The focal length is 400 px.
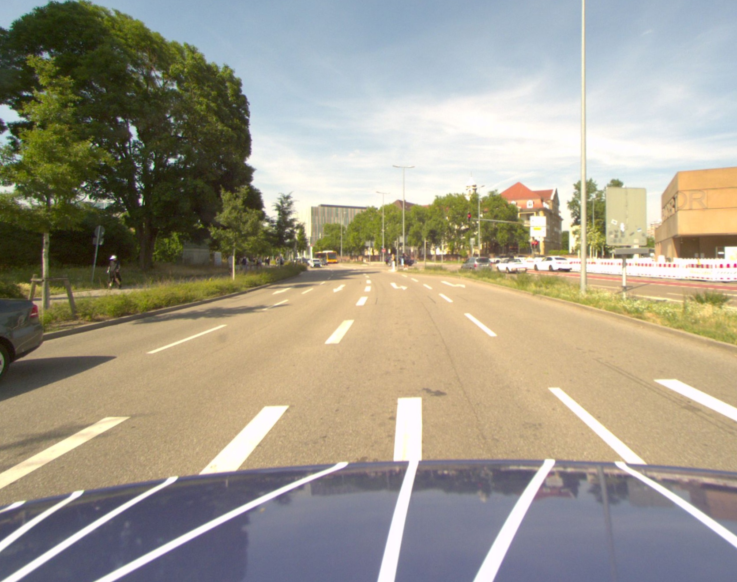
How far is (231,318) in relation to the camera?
40.4 ft

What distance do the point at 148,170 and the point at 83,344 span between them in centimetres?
2203

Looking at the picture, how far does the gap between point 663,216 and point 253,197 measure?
129ft

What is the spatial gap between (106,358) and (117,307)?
15.5ft

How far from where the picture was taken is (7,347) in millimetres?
5954

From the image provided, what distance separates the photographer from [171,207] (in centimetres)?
2911

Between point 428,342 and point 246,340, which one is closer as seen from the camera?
point 428,342

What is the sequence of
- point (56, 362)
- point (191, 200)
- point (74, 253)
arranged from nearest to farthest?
point (56, 362) → point (191, 200) → point (74, 253)

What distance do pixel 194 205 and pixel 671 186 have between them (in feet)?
125

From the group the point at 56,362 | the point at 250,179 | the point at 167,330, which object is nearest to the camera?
the point at 56,362

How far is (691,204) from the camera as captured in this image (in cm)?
2624

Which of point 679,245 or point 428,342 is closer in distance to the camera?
point 428,342

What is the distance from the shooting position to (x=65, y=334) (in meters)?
10.0

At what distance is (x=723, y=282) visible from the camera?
2000cm

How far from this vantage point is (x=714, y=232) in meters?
25.7

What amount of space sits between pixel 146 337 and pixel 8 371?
151 inches

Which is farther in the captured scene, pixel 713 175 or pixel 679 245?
pixel 679 245

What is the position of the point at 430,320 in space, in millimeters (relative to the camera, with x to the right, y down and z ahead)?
(1670, 742, 10538)

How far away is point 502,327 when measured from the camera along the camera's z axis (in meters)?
8.93

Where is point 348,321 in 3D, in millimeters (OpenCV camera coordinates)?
(-456, 773, 10927)

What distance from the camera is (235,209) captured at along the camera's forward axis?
21.5 meters

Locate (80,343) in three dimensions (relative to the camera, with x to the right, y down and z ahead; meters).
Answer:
(-6.13, 1.07, 9.59)

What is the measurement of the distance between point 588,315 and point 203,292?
1436 cm
